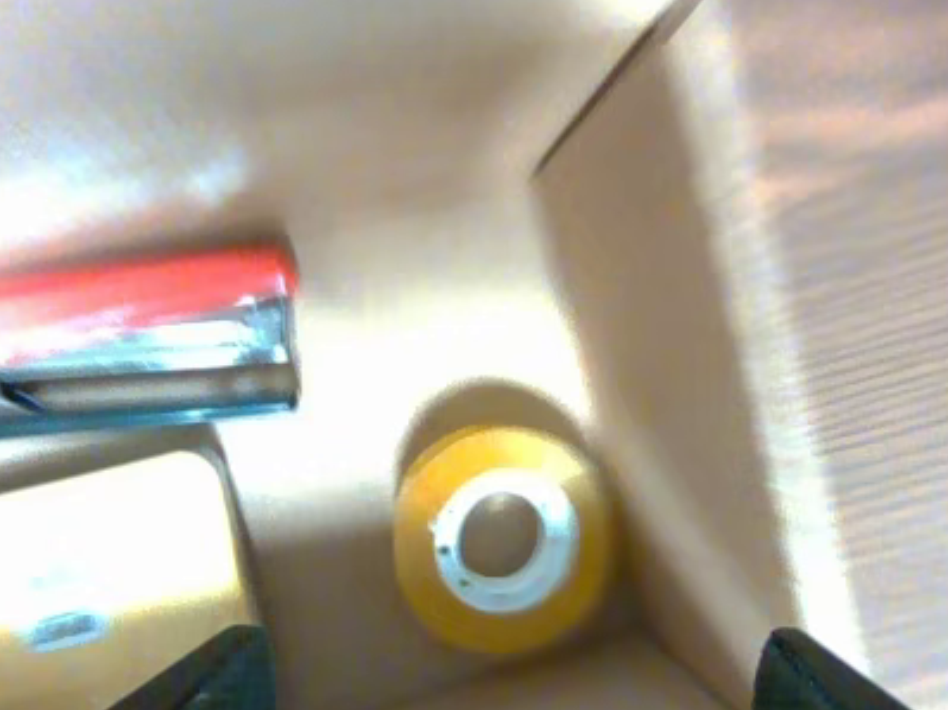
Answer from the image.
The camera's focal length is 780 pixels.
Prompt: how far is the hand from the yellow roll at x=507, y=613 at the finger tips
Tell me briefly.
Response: Distance from the fingertips to the yellow roll: 9.9 cm.

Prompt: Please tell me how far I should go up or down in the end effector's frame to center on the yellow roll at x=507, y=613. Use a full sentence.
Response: Move 6.1 cm down.

